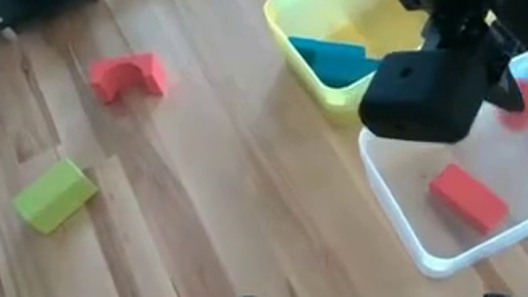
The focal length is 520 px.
Determine the physical width of the red block at pixel (467, 196). Answer in millimetres. Return JSON.
=> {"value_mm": 33}
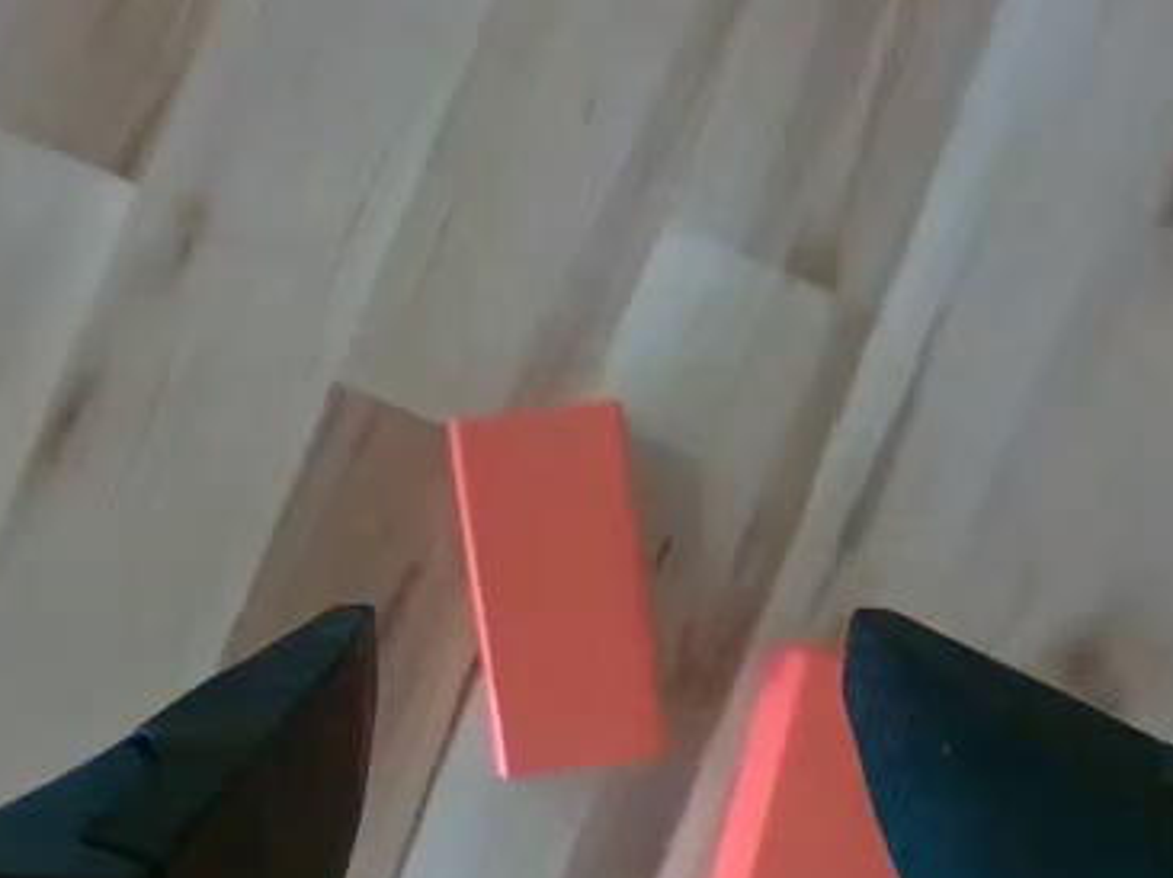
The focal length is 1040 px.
Determine the physical width of the red-orange block at pixel (540, 459). Answer in millimetres. Return JSON.
=> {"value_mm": 29}
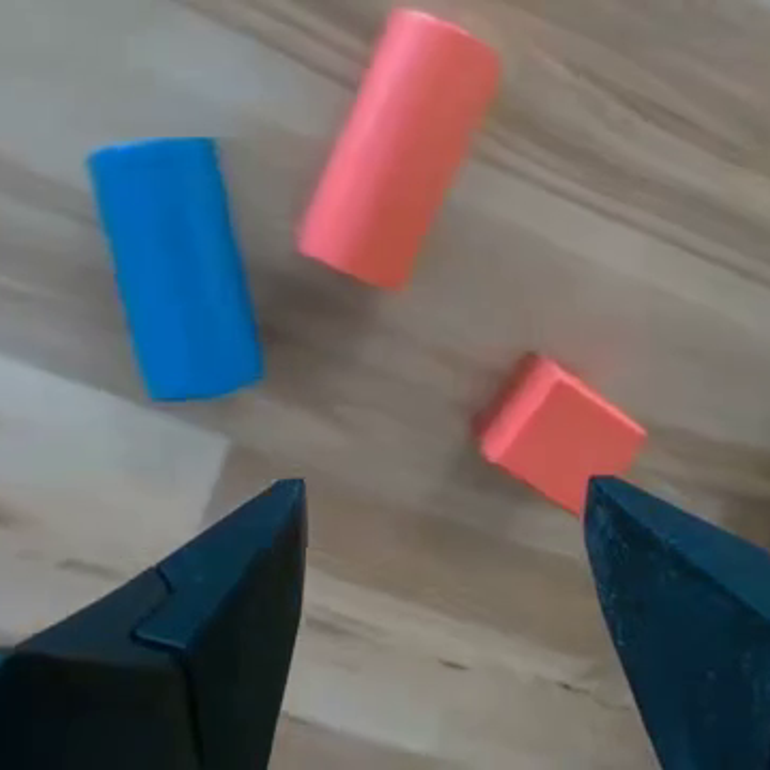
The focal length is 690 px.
Determine the physical width of the blue block at pixel (157, 174). Answer in millimetres. Return JSON.
=> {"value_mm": 30}
